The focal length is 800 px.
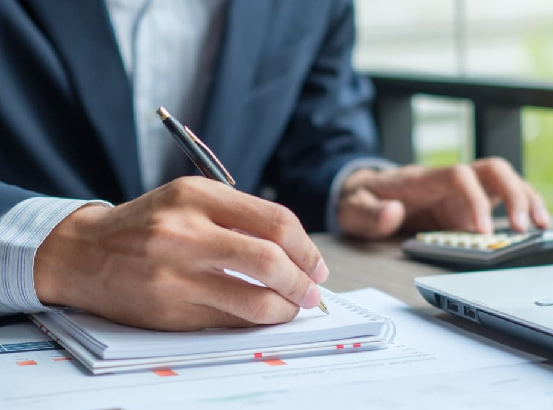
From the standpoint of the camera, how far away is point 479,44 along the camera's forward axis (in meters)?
5.44

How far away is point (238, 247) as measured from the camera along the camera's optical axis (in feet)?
1.67

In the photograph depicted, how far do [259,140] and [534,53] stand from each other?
15.3ft

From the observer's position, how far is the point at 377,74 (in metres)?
1.46

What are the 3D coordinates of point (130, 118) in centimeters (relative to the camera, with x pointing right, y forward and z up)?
(-18, 102, 11)

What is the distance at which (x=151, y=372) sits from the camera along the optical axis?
0.48 m

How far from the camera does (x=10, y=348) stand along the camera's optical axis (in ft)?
1.75

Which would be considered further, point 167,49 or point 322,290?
point 167,49

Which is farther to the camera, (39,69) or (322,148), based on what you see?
(322,148)

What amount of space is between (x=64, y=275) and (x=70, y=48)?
0.51 m

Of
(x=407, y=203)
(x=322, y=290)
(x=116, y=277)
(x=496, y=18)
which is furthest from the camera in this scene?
(x=496, y=18)

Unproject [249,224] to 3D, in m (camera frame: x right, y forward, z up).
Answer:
(-0.02, 0.53, -0.01)

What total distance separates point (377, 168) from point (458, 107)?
3.75 m

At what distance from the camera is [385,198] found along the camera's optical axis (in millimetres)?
998

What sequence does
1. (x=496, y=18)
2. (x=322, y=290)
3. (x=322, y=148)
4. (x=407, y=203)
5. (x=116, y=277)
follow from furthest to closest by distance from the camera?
1. (x=496, y=18)
2. (x=322, y=148)
3. (x=407, y=203)
4. (x=322, y=290)
5. (x=116, y=277)

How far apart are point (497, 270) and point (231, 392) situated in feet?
1.09

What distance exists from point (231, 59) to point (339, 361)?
67 cm

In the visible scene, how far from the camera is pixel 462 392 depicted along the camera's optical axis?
0.44m

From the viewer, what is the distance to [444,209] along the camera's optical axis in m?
0.93

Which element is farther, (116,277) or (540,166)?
(540,166)

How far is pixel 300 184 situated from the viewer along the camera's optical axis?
3.86 ft

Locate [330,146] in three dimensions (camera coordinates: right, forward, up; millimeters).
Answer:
(82, 1214, 88)

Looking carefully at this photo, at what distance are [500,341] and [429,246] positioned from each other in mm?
279
